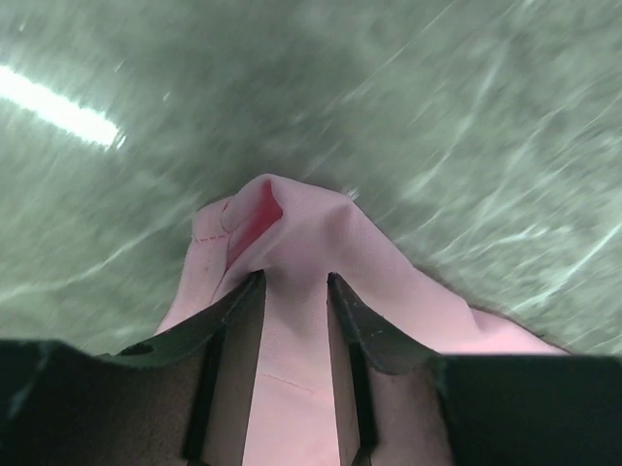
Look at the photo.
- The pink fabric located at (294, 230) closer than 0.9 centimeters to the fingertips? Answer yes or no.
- no
